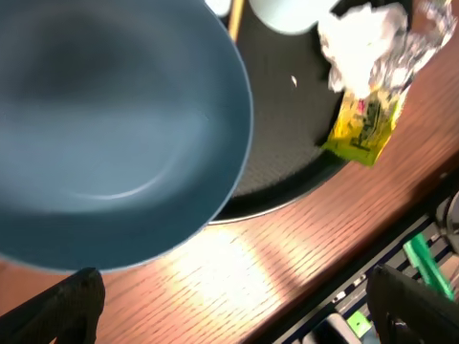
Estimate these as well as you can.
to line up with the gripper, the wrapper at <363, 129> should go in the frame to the left.
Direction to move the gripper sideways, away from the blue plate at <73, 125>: right.
